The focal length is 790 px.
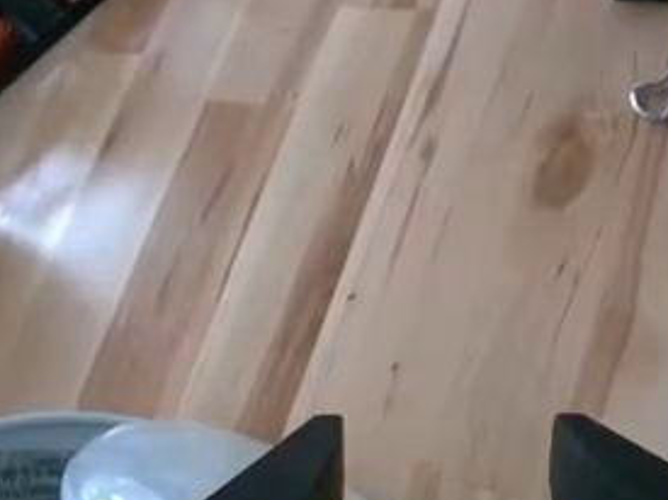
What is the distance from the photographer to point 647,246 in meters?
0.243

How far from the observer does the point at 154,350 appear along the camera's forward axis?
30.1cm

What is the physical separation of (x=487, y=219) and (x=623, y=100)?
61 millimetres

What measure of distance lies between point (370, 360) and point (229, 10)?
179 mm

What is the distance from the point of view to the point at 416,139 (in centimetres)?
29.3

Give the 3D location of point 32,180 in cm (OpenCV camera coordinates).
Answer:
(-13.3, -3.0, 36.4)

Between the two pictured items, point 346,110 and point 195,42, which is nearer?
point 346,110

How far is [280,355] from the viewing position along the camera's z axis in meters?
0.279

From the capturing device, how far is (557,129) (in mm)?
272

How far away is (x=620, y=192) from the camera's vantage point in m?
0.253

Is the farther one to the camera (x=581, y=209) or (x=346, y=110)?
(x=346, y=110)

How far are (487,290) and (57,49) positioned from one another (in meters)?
0.250

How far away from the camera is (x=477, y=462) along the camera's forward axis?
236mm

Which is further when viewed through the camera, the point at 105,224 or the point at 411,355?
the point at 105,224

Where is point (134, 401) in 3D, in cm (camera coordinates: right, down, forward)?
(-7.4, 5.7, 29.5)

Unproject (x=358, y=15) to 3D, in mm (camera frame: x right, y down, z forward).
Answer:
(10, -94, 328)

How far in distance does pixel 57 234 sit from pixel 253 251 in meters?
0.098

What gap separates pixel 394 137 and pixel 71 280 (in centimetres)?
14.5

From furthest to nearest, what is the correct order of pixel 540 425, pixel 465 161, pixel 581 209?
1. pixel 465 161
2. pixel 581 209
3. pixel 540 425

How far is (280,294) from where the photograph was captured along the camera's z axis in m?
0.289

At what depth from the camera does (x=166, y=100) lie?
35.1cm

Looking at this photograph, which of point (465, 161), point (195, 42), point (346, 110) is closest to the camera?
point (465, 161)

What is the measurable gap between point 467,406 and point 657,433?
0.058m
